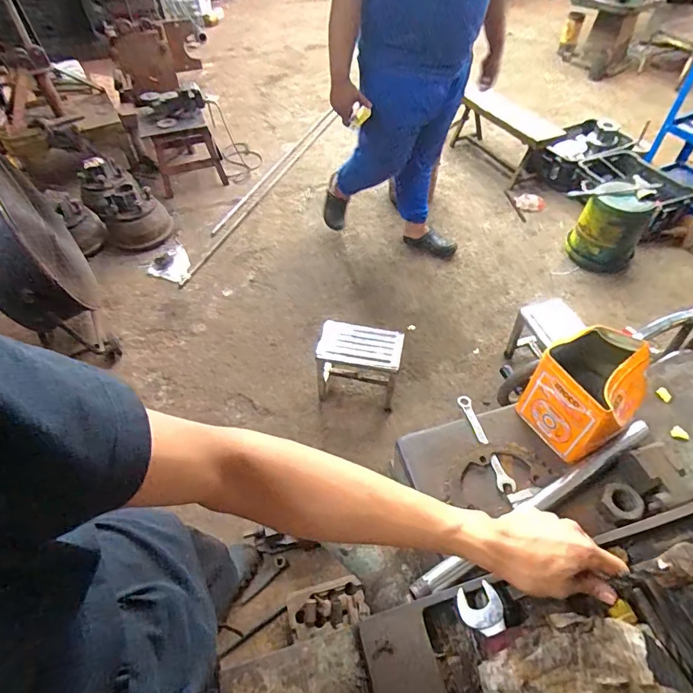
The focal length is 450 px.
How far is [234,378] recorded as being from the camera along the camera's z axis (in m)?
1.650

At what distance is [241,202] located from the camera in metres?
2.348

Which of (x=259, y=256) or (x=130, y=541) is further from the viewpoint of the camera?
(x=259, y=256)

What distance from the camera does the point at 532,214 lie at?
2446 millimetres

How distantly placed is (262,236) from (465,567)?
6.680 feet

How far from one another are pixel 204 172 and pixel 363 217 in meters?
0.862

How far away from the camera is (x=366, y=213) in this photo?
2308 mm

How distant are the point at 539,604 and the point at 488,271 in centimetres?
197.4

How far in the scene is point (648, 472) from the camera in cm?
57.6

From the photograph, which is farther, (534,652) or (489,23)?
(489,23)

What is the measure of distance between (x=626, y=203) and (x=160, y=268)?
6.887 feet

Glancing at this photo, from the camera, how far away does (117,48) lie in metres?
2.272

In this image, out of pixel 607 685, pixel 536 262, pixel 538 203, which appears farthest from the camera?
pixel 538 203

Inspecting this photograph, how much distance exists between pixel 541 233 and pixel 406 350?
108.9cm

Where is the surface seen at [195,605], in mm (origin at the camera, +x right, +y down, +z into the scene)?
(-173, 297, 516)

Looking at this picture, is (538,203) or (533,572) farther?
(538,203)

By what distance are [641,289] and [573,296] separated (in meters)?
0.322

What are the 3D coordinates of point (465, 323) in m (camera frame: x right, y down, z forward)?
(0.523, -0.103, 1.982)

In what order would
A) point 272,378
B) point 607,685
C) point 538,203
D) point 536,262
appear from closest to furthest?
point 607,685, point 272,378, point 536,262, point 538,203

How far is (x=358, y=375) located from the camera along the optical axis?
66.11 inches

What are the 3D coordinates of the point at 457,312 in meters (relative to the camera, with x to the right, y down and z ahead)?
(0.509, -0.156, 2.063)

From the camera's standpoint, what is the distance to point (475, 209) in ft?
7.694

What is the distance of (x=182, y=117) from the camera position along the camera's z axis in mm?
2212
